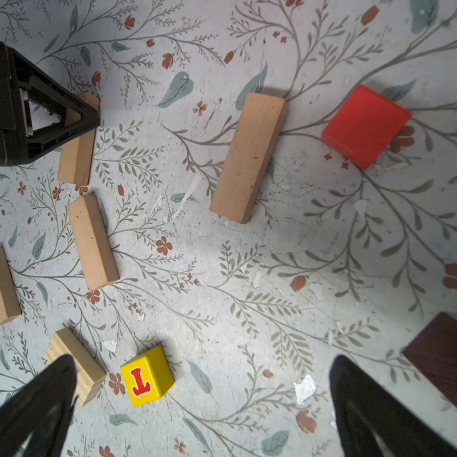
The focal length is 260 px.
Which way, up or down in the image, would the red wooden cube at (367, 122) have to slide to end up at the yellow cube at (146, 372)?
down

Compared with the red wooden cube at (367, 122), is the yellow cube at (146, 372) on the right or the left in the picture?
left

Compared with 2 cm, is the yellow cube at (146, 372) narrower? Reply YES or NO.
NO

